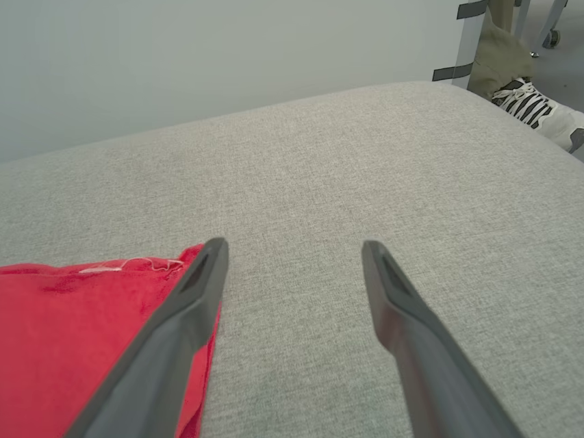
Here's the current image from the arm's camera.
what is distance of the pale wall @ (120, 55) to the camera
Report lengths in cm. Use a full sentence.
The pale wall @ (120, 55) appears at a camera distance of 44.0 cm.

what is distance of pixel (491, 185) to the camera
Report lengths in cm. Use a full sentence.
Pixel (491, 185) appears at a camera distance of 25.2 cm.

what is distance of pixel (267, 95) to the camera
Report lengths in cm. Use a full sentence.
Pixel (267, 95) appears at a camera distance of 53.1 cm.

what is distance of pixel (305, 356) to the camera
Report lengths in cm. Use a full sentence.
Pixel (305, 356) appears at a camera distance of 16.9 cm.

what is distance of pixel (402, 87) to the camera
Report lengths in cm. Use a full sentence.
Pixel (402, 87) appears at a camera distance of 40.8 cm.

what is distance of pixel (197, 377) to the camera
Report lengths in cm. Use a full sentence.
Pixel (197, 377) appears at a camera distance of 16.1 cm.

